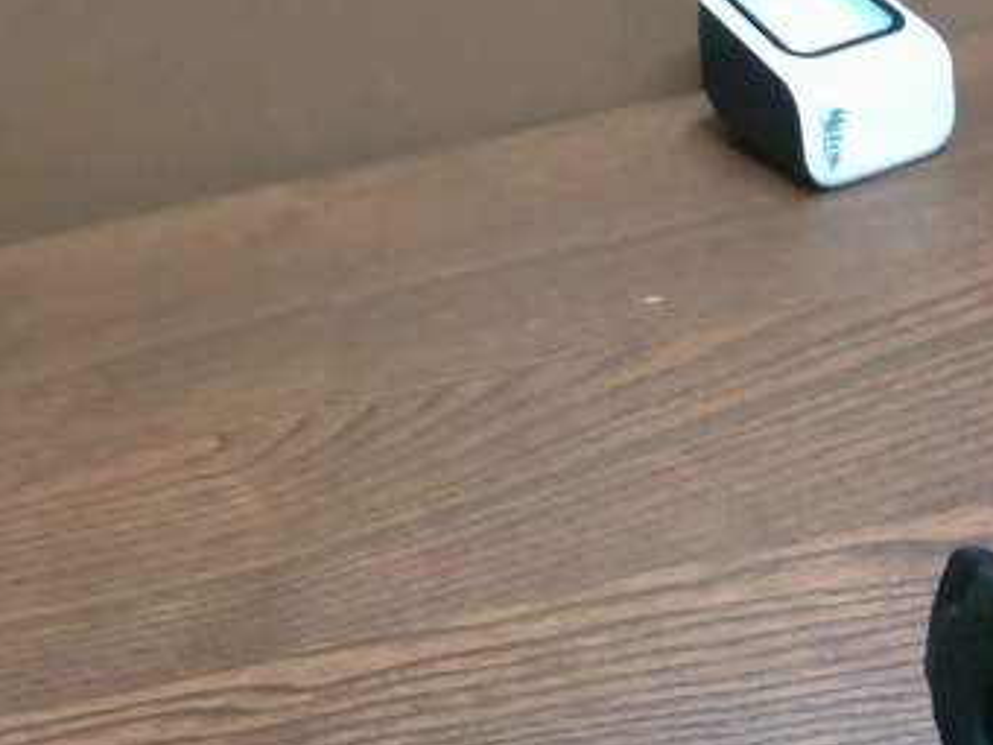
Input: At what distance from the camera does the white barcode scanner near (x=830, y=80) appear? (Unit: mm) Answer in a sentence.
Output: I'd estimate 455 millimetres.
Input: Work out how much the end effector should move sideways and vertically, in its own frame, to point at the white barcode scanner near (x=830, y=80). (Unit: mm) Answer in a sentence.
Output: It's 196 millimetres to the right and 49 millimetres down in the gripper's frame.
